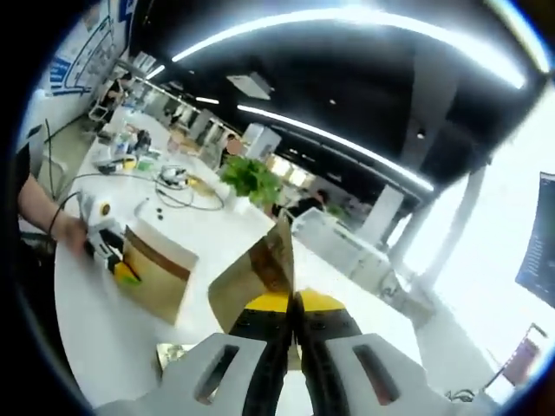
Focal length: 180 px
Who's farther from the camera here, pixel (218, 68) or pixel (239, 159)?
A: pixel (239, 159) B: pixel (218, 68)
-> B
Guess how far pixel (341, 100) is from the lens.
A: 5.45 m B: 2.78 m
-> B
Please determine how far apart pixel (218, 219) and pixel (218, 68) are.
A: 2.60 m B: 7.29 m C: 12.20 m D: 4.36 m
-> D
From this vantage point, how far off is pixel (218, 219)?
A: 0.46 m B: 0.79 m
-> B
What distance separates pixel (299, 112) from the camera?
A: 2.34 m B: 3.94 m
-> B
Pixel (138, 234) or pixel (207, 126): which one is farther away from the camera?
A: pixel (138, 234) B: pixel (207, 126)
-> B
